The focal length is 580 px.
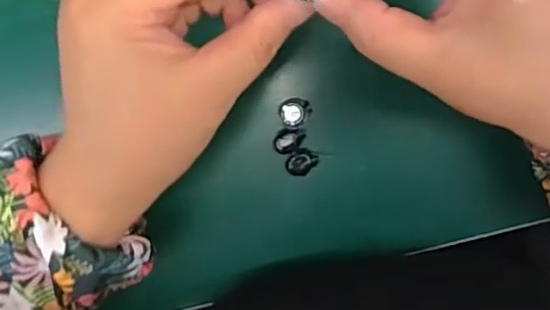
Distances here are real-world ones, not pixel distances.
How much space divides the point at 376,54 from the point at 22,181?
5.70 inches

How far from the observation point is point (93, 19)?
197 millimetres

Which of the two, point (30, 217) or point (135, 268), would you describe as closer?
point (30, 217)

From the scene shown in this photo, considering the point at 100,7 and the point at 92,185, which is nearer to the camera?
the point at 100,7

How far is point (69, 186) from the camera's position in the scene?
0.761ft

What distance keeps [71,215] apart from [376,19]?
0.14 metres

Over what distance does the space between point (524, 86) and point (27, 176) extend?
0.19 meters

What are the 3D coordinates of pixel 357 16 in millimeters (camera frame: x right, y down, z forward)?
(30, -49, 202)

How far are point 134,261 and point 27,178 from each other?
55mm

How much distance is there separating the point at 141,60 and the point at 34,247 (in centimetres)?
8.6

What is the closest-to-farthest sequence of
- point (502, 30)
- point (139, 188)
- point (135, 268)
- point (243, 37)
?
point (502, 30)
point (243, 37)
point (139, 188)
point (135, 268)

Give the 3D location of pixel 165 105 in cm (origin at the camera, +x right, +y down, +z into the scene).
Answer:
(-3.8, -1.8, 20.8)

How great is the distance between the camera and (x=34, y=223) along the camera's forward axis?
22.9 centimetres

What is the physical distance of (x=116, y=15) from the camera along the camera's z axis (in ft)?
0.64

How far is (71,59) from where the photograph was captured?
20.8 centimetres

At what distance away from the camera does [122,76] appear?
0.20 meters

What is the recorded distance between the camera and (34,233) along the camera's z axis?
0.750ft

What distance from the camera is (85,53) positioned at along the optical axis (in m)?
0.20

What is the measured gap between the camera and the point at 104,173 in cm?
22.7

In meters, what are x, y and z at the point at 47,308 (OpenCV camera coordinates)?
(-0.093, 0.063, 0.256)

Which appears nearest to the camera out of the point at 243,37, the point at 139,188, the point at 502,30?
the point at 502,30

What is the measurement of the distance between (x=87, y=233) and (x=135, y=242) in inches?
1.14
